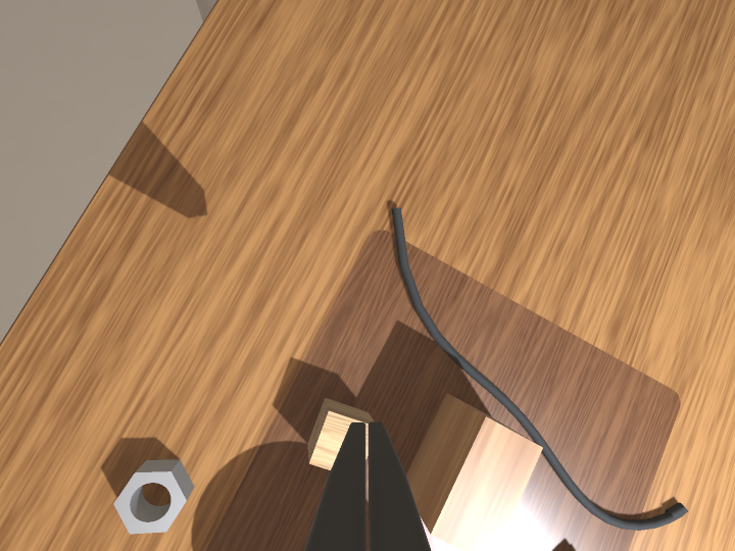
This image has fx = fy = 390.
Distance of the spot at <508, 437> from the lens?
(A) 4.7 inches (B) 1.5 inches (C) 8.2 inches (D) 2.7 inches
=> C
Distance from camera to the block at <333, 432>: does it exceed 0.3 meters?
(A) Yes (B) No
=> B
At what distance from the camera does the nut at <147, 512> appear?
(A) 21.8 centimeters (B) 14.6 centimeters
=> A
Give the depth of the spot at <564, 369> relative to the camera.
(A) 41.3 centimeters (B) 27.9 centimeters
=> B
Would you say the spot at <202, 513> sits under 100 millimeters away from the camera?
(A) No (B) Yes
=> A
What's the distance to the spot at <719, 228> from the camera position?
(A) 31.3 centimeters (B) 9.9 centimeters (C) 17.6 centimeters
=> A
